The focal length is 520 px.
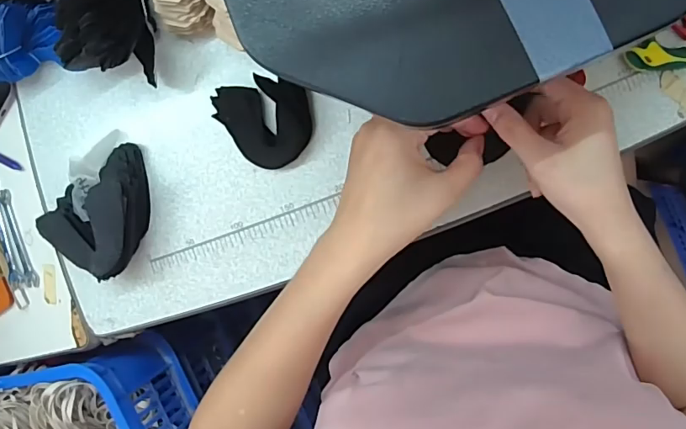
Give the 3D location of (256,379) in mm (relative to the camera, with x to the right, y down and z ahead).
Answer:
(-61, 119, 353)

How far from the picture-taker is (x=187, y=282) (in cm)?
46.3

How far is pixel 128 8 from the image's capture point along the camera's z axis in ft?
1.261

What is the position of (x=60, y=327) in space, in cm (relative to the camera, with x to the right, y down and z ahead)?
(-31.7, 13.8, 51.6)

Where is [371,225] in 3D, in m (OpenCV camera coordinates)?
(0.017, 0.007, 0.314)

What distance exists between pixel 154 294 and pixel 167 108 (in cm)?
17.8

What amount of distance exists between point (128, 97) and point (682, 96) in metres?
0.499

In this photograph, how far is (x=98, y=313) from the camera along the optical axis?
49.4 centimetres

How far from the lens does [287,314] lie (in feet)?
1.117

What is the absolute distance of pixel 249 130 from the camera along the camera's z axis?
0.412 m

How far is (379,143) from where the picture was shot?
30.6cm

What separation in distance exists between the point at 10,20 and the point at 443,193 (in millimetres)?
421

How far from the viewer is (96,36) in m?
0.354

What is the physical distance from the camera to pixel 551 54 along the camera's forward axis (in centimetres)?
20.7

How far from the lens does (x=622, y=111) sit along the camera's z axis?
1.200 ft
